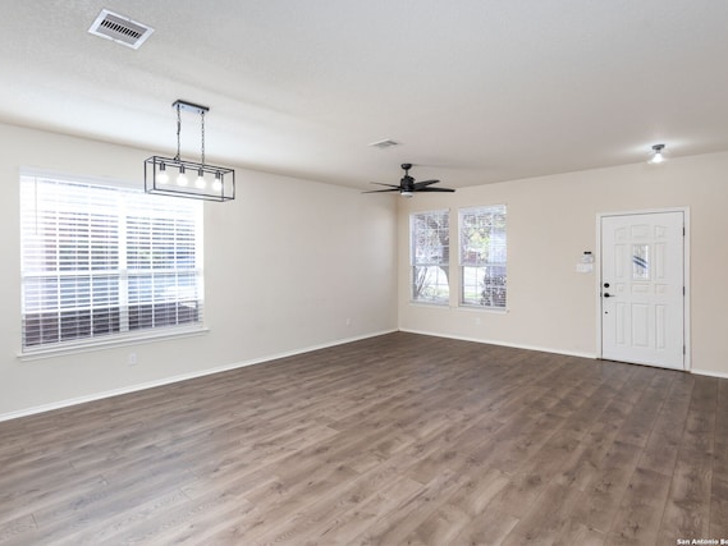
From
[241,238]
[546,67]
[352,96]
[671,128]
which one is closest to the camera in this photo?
[546,67]

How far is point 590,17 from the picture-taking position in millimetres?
2074

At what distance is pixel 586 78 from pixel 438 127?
53.3 inches

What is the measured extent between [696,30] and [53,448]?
5.13m

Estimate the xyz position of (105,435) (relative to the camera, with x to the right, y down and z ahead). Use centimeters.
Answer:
(-214, 135, 347)

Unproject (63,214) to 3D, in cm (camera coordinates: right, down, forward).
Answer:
(-302, -59, 422)

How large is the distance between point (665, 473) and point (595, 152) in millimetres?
3530

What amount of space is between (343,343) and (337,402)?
2804mm

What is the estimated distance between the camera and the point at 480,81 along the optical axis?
112 inches

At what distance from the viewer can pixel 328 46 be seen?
2418 mm

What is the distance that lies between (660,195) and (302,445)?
207 inches

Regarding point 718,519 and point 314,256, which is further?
point 314,256

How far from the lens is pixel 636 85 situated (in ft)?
9.43

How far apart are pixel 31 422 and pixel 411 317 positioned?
576 centimetres

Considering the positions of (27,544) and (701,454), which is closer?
(27,544)

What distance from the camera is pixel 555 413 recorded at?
3.73 meters

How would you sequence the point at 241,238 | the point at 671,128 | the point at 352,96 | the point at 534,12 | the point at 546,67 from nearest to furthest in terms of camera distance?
the point at 534,12 → the point at 546,67 → the point at 352,96 → the point at 671,128 → the point at 241,238

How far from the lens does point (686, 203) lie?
4933 millimetres

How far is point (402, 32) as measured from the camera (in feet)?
7.39

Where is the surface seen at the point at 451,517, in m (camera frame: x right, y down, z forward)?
(0.49, 1.36, 2.27)

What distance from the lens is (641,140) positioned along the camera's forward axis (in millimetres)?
4188

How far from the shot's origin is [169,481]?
272 cm
